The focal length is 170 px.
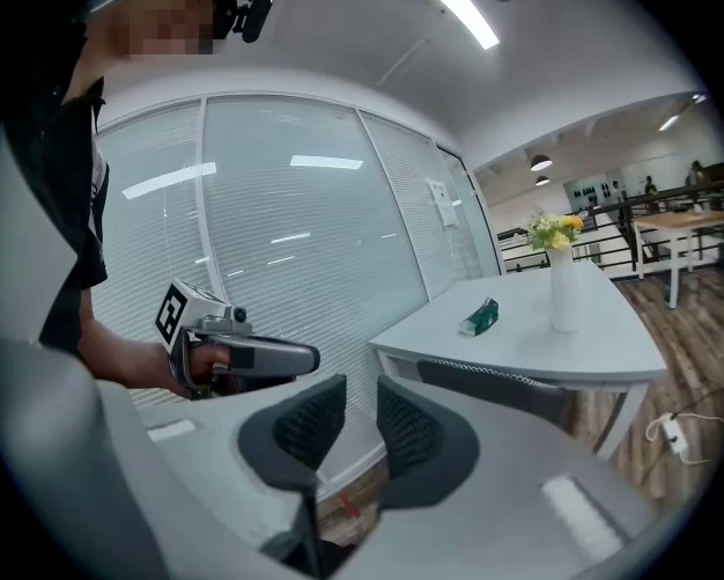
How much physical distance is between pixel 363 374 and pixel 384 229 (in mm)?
833

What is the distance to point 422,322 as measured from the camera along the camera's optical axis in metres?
0.844

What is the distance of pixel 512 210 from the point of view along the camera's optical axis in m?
3.078

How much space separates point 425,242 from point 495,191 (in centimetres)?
387.8

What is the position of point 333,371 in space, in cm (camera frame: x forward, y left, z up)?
(76.8, 13.2, -37.9)

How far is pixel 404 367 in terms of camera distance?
83.8cm

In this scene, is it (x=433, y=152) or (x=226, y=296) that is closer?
(x=226, y=296)

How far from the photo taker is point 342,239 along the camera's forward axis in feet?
2.860

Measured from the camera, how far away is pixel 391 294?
39.24 inches

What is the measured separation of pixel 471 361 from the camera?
0.422 m

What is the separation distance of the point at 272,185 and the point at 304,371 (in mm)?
888

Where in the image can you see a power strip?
(673,430)

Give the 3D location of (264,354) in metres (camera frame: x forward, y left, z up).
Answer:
(0.126, 0.079, -0.053)

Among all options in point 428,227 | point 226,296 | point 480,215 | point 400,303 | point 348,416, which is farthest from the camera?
point 480,215

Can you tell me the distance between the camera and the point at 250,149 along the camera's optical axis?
0.649m

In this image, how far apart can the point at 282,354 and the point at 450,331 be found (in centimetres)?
66.3

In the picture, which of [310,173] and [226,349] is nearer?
[226,349]

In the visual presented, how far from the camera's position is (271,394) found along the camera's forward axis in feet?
0.209
